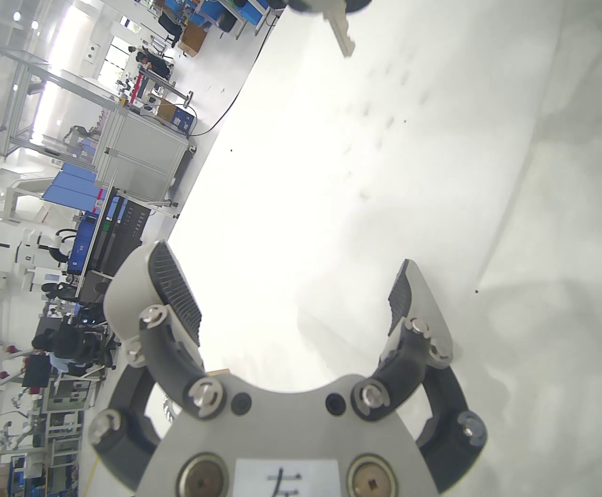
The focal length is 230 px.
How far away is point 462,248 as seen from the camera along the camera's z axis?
0.120 meters

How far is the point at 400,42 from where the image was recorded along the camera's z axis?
0.556 ft

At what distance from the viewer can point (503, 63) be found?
0.118 m

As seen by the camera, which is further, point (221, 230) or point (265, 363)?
point (221, 230)

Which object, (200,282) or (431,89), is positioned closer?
(431,89)

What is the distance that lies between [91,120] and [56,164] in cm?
263.5

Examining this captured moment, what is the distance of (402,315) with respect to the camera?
0.096 m

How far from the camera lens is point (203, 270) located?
32.0cm

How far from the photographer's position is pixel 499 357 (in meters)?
0.102

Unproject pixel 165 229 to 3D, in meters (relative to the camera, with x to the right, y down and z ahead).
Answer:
(-1.718, -0.255, 3.001)

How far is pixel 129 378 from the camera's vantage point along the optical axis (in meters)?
0.073

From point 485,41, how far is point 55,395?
4.867 metres

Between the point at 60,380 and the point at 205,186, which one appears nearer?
the point at 205,186

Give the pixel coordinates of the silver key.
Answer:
(343, 35)

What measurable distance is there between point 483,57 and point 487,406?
0.200m

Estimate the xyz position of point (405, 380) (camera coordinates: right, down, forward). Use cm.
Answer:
(3.5, 4.1, 6.8)

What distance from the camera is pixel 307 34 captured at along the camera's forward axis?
0.865ft

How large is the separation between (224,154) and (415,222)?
30.9cm
